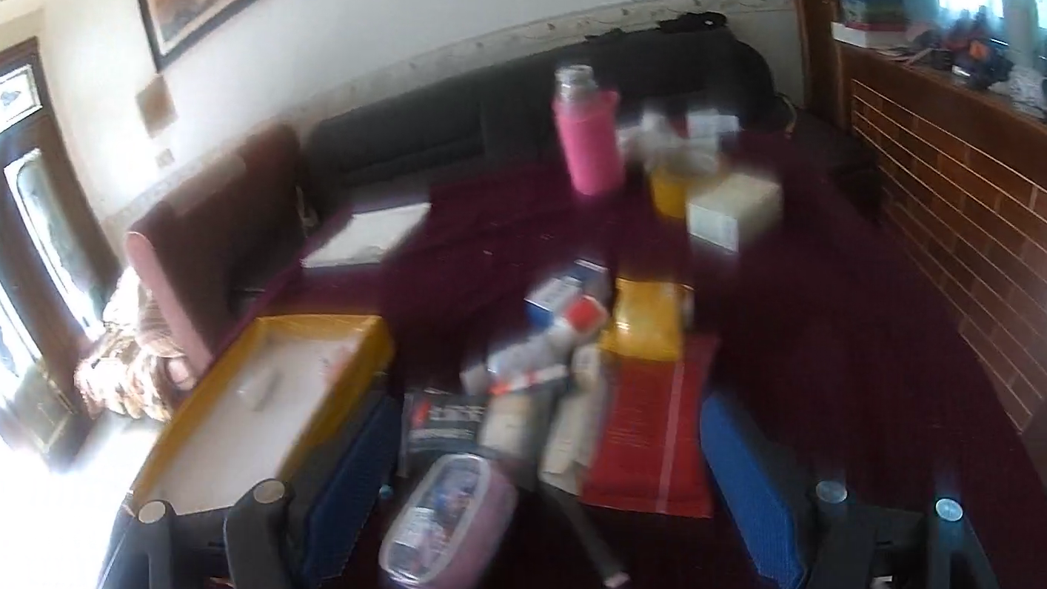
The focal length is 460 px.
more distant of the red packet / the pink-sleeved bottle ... The pink-sleeved bottle.
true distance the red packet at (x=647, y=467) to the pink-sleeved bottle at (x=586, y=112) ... 46 cm.
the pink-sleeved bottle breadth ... 8 cm.
